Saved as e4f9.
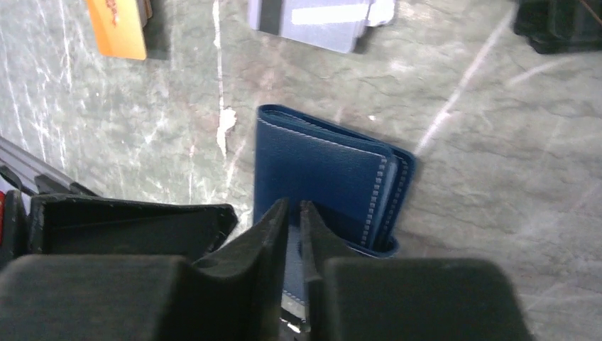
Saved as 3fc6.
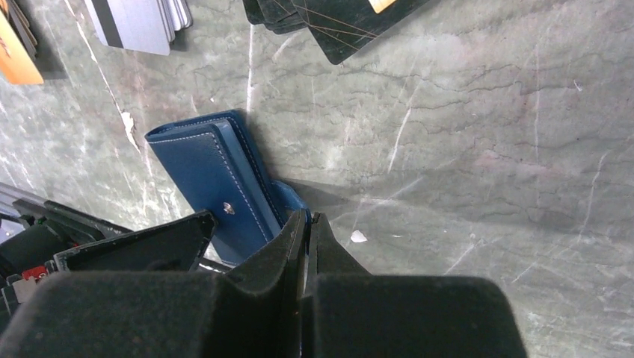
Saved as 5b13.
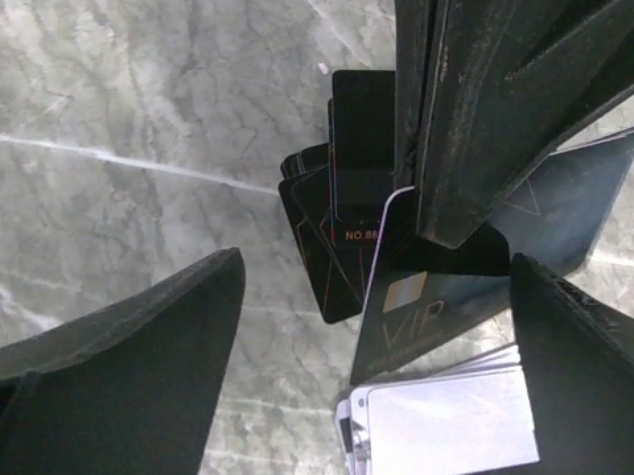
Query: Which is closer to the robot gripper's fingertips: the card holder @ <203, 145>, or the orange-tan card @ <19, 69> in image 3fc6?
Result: The card holder
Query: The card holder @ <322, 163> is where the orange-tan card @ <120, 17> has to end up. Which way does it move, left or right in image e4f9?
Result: Right
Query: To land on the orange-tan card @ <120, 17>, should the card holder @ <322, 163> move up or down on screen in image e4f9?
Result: Up
